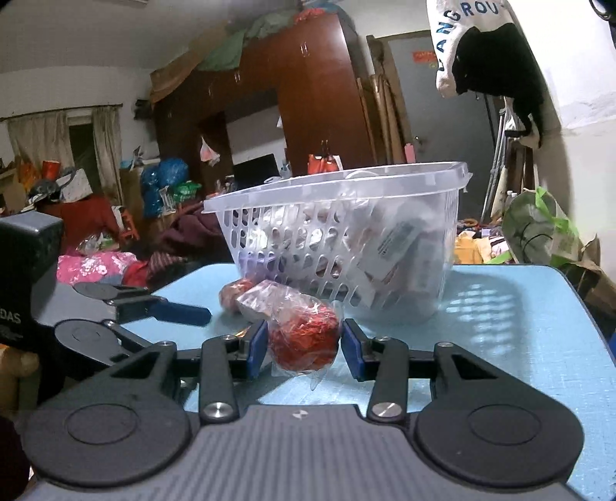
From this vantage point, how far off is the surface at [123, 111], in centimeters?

about 303.3 centimeters

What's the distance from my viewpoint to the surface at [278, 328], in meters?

about 0.127 meters

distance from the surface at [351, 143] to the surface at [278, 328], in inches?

about 93.4 inches

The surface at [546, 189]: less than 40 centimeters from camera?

no

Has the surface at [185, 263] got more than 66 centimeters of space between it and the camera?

yes

